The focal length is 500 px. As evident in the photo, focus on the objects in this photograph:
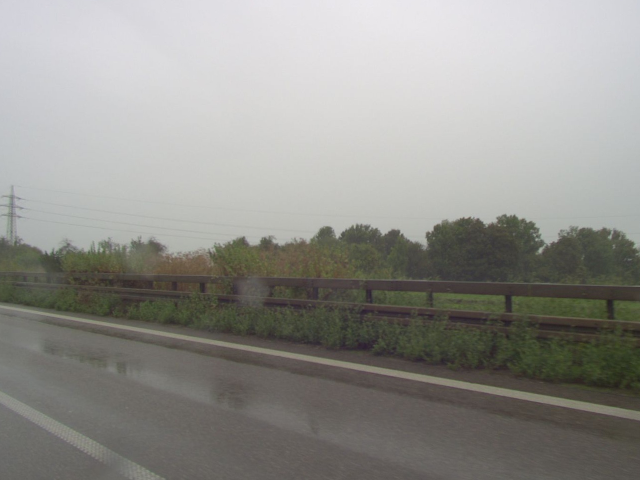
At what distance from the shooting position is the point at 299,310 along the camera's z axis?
9.53 metres

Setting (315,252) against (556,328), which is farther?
(315,252)

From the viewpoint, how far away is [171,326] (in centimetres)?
1187

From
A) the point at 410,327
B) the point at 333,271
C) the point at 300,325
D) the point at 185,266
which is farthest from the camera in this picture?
the point at 185,266

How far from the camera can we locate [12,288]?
20.7 meters

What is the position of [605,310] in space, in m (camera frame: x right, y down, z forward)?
(4.04, 0.97, 6.83)

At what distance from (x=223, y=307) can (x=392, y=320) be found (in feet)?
15.1

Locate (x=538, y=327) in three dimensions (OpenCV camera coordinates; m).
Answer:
(2.86, 1.11, 6.35)

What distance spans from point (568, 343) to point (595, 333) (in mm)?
464

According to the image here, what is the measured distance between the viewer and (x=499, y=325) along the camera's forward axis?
22.3 feet

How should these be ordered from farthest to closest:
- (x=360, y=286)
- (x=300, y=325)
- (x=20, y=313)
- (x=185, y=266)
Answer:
(x=20, y=313) → (x=185, y=266) → (x=300, y=325) → (x=360, y=286)

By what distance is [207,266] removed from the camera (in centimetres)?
1407

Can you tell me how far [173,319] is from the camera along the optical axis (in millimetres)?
12151

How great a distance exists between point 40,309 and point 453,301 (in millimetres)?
14492

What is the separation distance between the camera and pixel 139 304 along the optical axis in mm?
14088

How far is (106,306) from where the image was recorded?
14580 mm

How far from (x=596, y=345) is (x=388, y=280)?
4234 mm

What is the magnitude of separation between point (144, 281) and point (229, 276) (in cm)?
413

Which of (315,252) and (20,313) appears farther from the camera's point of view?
(20,313)

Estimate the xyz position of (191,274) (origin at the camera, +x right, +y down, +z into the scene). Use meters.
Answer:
(-3.46, 0.91, 13.65)

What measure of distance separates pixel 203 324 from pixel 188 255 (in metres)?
6.18

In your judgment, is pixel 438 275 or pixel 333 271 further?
pixel 333 271

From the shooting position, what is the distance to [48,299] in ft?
56.9
